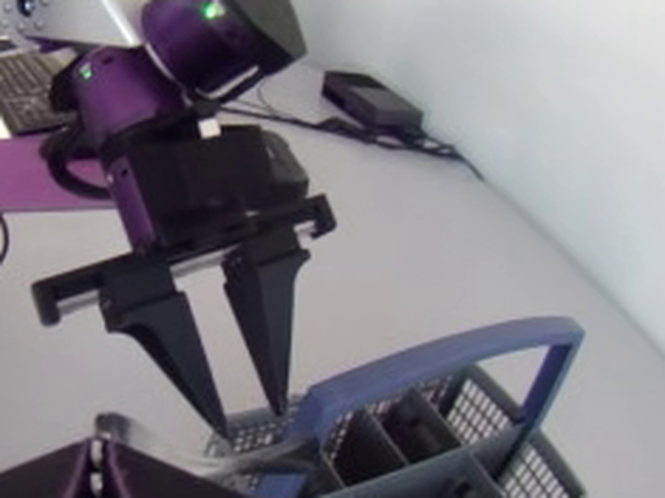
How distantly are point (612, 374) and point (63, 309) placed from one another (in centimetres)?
68.5

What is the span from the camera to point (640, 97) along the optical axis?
858mm

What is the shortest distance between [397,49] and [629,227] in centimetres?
73.2

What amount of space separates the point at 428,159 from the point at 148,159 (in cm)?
97.4

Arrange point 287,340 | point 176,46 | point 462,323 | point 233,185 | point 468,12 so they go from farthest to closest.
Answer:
point 468,12, point 462,323, point 287,340, point 176,46, point 233,185

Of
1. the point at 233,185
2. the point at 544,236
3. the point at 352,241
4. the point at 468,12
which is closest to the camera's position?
the point at 233,185

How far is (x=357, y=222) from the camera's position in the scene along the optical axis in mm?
918

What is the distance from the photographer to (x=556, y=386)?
1.368ft

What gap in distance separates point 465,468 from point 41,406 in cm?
34.3

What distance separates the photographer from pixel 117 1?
0.905ft

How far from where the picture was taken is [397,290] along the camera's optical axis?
30.82 inches

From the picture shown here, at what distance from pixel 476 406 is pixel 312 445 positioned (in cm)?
23.4

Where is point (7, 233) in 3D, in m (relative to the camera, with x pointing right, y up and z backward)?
(-0.378, 0.021, -0.685)

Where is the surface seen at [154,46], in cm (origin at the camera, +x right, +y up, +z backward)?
(-7.7, 9.4, -27.8)

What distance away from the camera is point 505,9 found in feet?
3.618

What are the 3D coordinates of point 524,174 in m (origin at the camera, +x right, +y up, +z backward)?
(0.346, 0.130, -1.098)

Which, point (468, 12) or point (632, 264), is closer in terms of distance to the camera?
point (632, 264)

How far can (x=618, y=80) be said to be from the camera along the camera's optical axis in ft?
2.934

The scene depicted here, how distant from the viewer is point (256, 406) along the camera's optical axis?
0.557 metres

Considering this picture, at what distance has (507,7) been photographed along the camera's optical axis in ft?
3.579

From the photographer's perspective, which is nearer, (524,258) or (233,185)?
(233,185)

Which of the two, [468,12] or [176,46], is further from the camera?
[468,12]

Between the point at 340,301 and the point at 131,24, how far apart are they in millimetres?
494
